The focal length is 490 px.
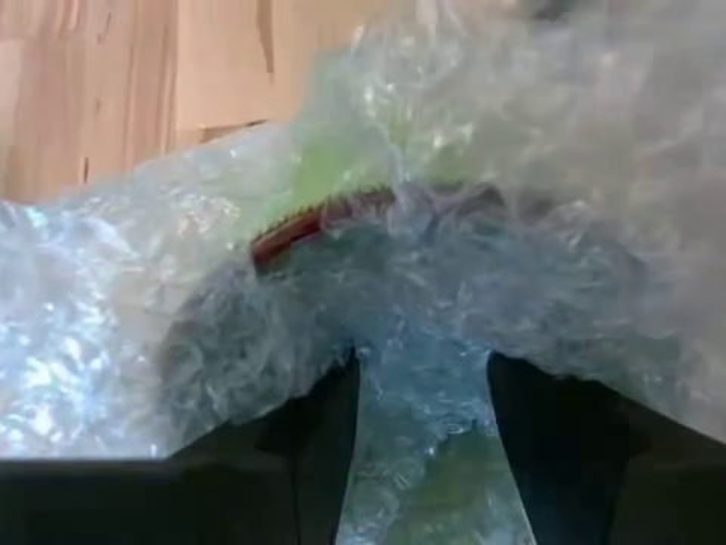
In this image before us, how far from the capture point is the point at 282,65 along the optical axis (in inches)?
8.40

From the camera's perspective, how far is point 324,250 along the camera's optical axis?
0.348ft

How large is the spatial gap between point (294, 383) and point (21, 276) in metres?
0.148

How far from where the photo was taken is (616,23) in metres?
0.193

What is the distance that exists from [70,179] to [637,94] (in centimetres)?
23.2

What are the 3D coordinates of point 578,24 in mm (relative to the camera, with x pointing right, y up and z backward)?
(87, 100, -194)

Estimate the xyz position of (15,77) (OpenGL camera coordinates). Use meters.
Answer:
(-0.159, 0.089, -0.232)

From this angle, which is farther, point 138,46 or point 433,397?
point 138,46

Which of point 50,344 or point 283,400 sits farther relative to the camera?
point 50,344

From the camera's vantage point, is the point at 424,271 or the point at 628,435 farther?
the point at 424,271

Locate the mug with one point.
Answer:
(342, 212)

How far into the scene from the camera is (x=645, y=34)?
18.8 centimetres

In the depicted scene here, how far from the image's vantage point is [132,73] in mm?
224

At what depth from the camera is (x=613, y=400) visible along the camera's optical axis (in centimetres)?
7.1

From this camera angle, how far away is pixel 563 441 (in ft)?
0.235

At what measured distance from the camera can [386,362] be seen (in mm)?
119

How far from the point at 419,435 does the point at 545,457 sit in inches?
2.15

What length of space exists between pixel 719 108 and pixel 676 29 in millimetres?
38
